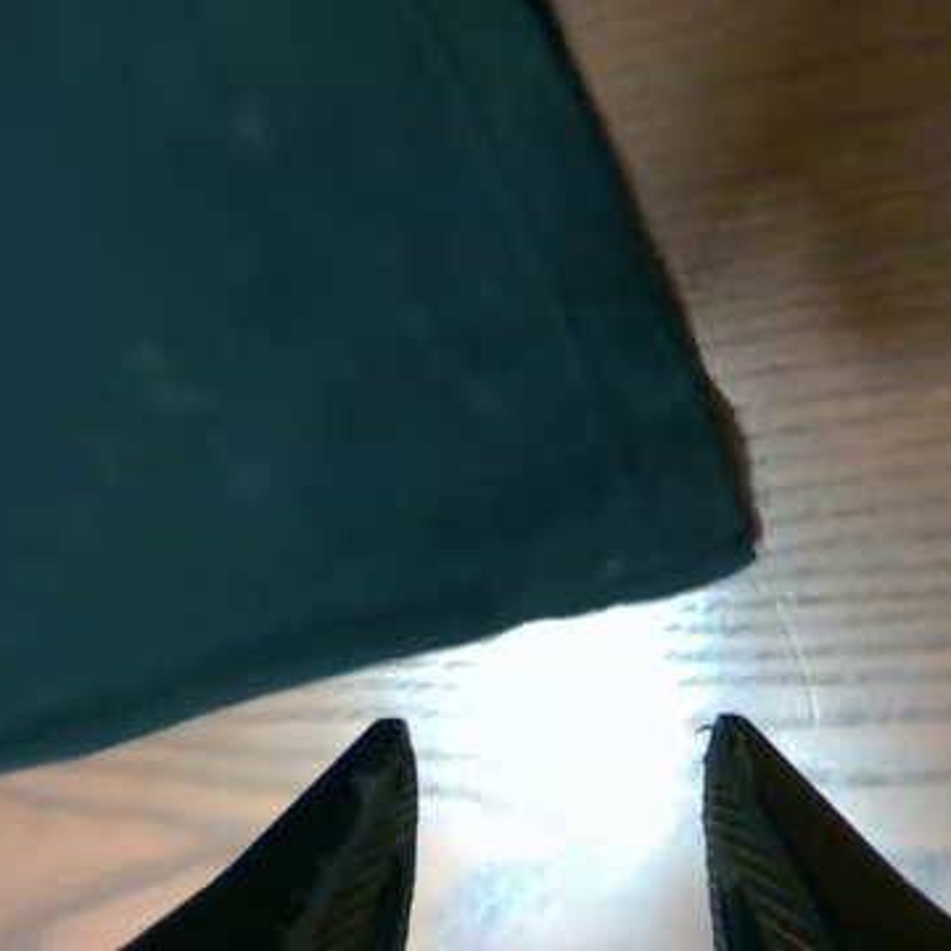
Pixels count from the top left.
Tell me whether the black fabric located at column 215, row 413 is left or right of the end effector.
left
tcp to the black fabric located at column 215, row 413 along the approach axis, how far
0.082 meters
